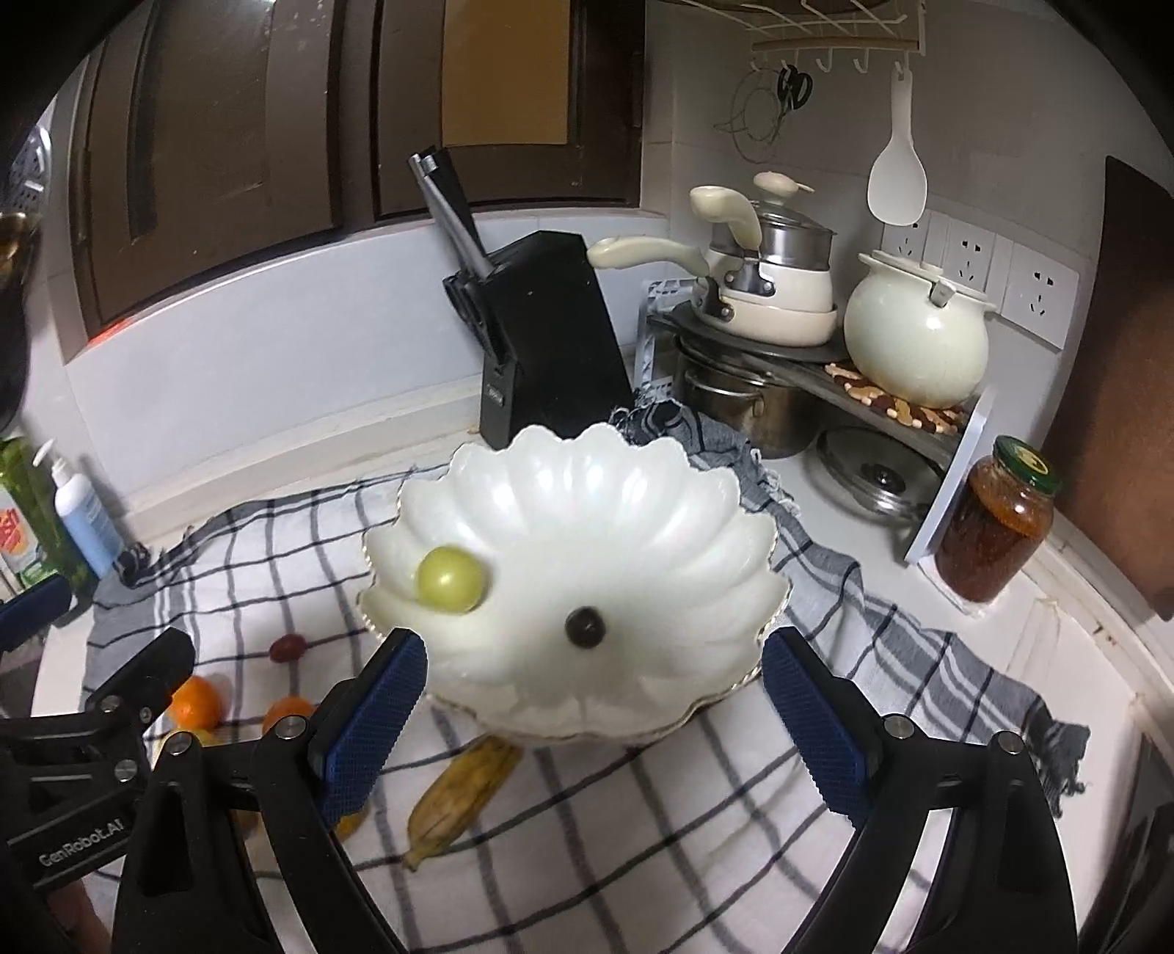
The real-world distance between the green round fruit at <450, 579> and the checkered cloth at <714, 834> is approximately 0.236 metres.
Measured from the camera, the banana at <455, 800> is 0.196 metres away.
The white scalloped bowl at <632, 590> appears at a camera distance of 0.343 metres.
